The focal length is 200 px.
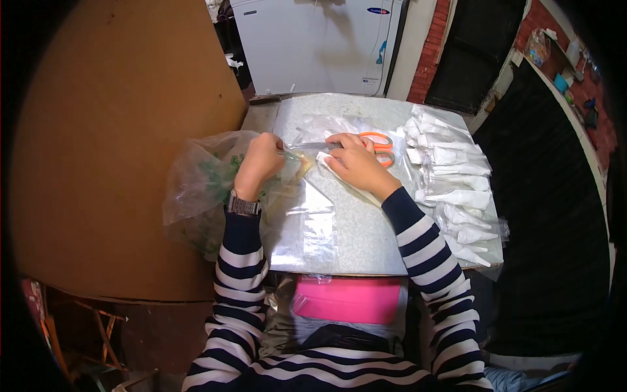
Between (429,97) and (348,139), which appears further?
(429,97)

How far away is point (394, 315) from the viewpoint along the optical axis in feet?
1.286

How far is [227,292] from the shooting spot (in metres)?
0.261

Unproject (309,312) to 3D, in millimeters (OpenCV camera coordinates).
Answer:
(-9, 259, 400)

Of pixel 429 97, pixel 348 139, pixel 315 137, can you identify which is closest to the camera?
pixel 348 139

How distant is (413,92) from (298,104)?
78.1 centimetres

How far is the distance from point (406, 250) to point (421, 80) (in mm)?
966

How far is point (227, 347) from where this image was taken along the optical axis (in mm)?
181

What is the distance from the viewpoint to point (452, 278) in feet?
0.752

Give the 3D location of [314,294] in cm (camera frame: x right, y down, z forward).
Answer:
(0.1, 21.5, 40.8)

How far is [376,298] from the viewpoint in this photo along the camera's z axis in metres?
0.399

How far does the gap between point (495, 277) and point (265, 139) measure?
0.525m

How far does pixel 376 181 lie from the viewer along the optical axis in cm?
29.6

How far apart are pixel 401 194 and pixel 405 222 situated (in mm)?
42

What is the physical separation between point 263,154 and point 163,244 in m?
0.198

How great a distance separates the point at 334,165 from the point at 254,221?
0.165m

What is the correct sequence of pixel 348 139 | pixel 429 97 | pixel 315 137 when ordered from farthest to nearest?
pixel 429 97 > pixel 315 137 > pixel 348 139

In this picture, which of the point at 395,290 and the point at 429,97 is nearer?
the point at 395,290

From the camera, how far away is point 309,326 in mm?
390

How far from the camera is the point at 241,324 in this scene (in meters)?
0.229

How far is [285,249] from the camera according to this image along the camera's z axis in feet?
1.077

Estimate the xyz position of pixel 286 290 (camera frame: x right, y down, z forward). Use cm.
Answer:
(-6.6, 22.3, 44.3)
